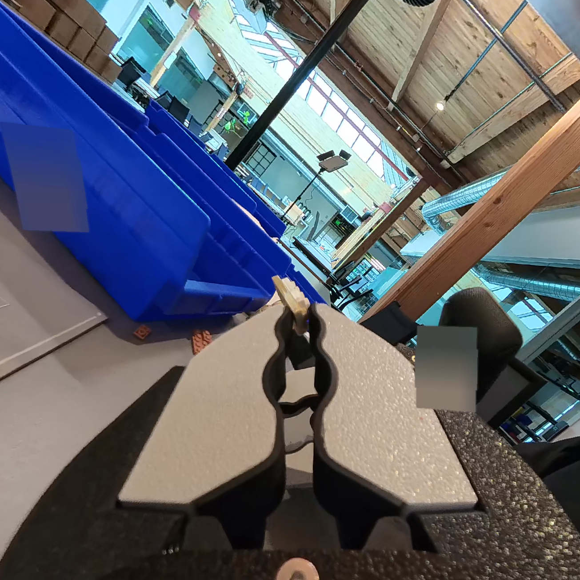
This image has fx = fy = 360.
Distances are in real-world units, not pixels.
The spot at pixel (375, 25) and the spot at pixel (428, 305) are 489.1 centimetres apart.
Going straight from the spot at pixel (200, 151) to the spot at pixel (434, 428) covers 67.9 centimetres.
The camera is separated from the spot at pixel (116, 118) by 48.8 centimetres.
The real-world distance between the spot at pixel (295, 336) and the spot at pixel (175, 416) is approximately 29.6 centimetres.
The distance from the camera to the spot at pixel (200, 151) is 67.1 centimetres.
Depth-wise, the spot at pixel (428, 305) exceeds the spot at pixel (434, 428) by 168.9 centimetres.
